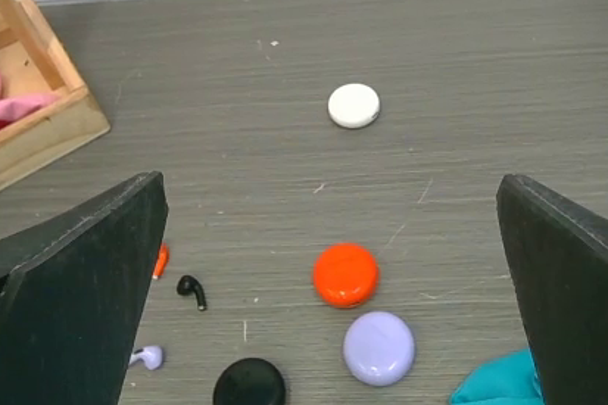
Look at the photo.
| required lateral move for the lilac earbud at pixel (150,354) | left |
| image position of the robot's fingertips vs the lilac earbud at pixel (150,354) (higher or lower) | higher |
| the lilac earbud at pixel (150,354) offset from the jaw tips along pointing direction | 52 mm |
